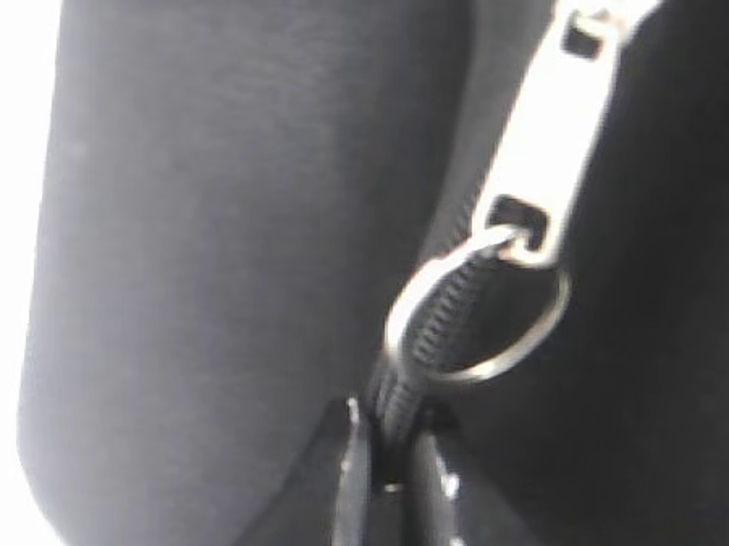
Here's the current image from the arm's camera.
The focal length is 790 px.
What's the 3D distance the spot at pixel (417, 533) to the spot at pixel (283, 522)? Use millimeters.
about 19 millimeters

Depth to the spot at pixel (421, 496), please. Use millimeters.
about 96 millimeters

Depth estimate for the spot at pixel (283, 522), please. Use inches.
about 3.3 inches

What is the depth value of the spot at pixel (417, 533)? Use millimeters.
about 95 millimeters

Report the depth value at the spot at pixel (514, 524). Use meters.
about 0.085 meters

